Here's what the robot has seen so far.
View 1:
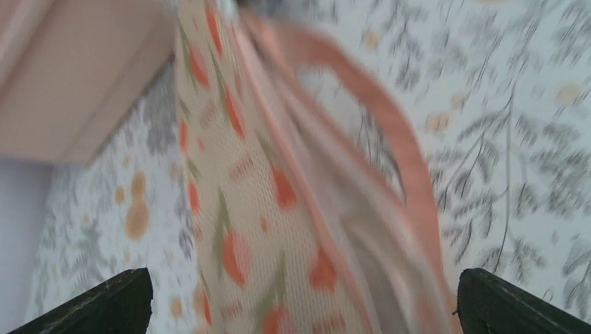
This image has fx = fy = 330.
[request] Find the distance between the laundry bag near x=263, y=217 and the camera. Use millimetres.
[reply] 168 mm
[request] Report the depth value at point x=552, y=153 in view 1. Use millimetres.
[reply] 174 mm
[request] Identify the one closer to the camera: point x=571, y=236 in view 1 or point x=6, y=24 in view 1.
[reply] point x=571, y=236 in view 1
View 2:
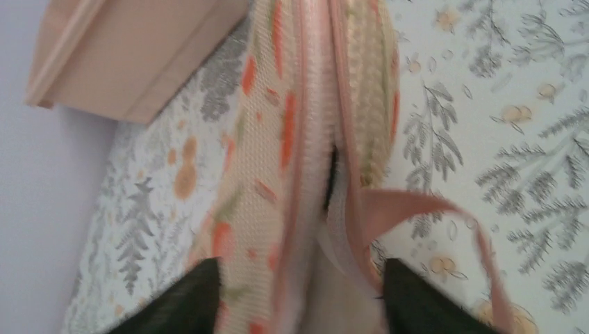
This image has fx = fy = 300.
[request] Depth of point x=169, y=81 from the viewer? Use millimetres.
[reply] 404 mm
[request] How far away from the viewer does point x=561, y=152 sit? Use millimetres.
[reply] 158 mm
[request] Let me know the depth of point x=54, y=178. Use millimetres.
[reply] 476 mm
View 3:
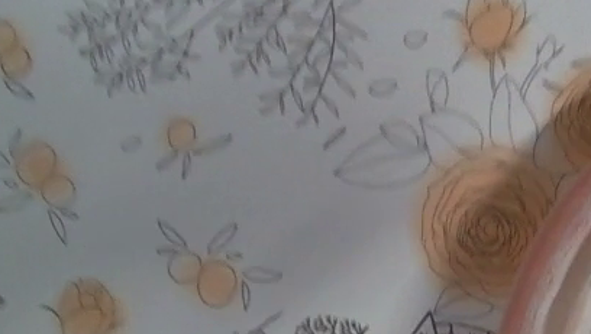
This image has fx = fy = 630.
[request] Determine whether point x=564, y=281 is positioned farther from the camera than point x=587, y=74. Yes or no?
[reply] no
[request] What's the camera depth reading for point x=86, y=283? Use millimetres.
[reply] 185 mm
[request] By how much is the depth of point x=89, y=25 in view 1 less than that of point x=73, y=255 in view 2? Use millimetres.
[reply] 177 mm
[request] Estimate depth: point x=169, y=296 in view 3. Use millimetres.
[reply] 181 mm
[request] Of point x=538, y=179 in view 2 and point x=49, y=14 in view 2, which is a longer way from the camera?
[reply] point x=49, y=14 in view 2
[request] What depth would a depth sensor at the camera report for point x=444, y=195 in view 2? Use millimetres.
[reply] 188 mm
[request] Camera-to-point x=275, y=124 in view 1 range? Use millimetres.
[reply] 140 mm
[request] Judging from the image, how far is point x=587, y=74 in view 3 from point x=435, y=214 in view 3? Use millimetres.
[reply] 55 mm
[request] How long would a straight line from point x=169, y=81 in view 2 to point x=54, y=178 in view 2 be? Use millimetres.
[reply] 263 mm
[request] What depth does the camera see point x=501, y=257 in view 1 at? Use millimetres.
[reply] 176 mm
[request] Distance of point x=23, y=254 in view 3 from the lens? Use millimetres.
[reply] 189 mm
